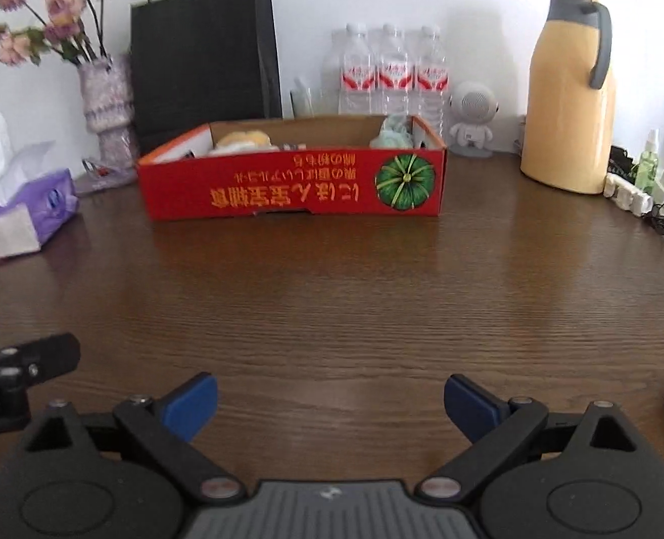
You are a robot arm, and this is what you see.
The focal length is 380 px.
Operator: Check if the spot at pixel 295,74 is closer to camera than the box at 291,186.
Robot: no
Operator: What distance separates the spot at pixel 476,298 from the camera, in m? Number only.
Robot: 0.25
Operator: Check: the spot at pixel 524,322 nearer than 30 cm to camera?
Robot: yes
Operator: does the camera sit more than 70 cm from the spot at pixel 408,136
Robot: no
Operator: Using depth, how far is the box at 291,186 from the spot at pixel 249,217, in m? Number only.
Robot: 0.06
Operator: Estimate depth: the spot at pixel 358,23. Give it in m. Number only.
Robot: 0.56
